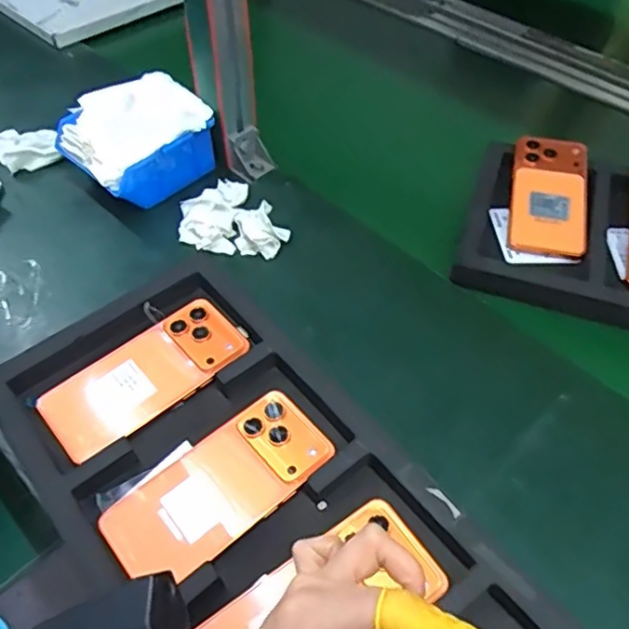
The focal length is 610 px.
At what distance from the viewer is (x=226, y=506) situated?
0.430m

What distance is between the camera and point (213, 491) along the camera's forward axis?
17.21 inches

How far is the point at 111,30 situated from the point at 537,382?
77.5 cm

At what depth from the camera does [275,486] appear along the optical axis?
0.438 m

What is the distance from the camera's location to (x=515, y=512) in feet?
1.446

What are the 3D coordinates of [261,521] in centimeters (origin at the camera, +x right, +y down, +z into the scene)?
(-3.7, 14.5, 42.6)

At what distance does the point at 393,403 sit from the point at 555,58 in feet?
2.123

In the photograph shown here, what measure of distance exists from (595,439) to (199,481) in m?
0.304

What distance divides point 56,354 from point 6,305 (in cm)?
9.9

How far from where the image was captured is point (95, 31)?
0.876m

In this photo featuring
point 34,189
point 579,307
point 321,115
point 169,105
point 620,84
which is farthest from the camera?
point 321,115

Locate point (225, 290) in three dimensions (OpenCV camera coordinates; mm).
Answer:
(-82, -22, 559)

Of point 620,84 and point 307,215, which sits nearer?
point 307,215

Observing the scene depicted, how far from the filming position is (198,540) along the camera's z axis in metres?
0.417

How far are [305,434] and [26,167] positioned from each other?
0.467 metres

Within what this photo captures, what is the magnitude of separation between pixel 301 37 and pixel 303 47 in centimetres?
3.2

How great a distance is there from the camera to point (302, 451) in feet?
1.482

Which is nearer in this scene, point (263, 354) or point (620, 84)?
point (263, 354)

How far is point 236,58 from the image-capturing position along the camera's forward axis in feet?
1.986

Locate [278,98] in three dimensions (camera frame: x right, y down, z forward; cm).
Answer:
(-8.4, -50.6, 142.2)

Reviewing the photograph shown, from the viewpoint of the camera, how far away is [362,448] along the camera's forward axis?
1.455ft

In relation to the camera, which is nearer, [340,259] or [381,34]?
[340,259]

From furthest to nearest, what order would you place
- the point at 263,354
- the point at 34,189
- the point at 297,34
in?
1. the point at 297,34
2. the point at 34,189
3. the point at 263,354
